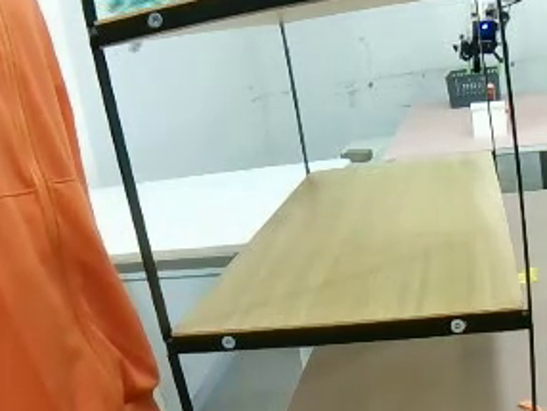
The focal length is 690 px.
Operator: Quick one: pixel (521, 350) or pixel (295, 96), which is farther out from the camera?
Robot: pixel (295, 96)
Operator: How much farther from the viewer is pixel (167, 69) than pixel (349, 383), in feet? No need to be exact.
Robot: about 7 ft
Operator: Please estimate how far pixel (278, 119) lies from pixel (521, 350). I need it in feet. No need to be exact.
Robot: about 10 ft
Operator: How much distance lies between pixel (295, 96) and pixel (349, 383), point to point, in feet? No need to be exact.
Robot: about 10 ft
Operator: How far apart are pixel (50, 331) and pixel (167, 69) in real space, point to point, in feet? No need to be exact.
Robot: about 7 ft
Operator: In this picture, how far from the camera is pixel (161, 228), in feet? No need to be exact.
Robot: about 4 ft
